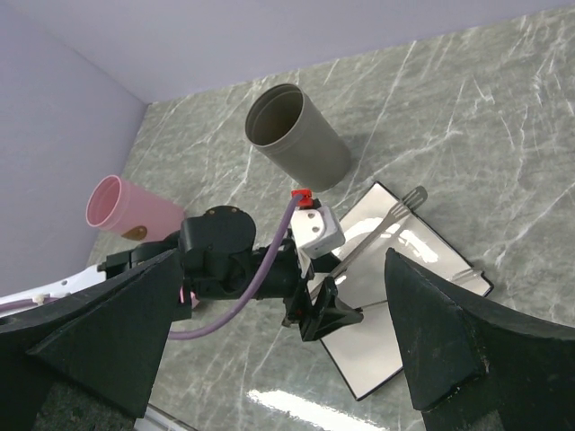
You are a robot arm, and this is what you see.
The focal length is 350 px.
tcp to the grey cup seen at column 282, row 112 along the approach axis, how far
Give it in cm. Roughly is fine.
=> Roughly 40 cm.
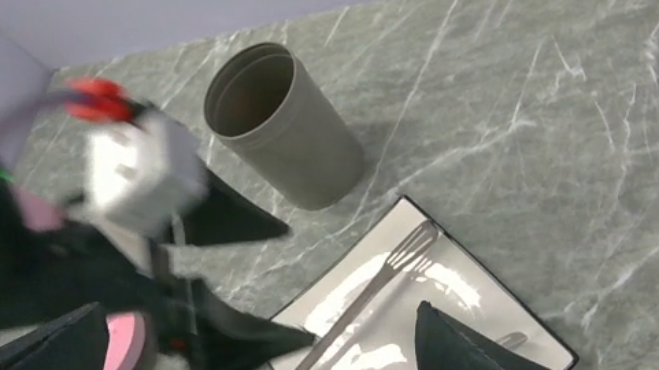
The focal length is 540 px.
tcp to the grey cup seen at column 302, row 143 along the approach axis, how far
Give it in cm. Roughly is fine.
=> Roughly 32 cm.
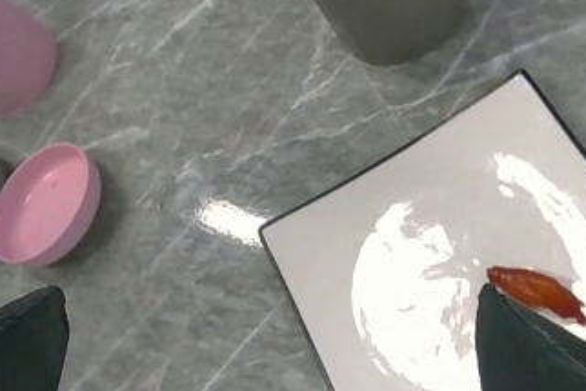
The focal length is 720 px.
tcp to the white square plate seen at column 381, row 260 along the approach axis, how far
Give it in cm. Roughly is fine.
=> Roughly 20 cm.
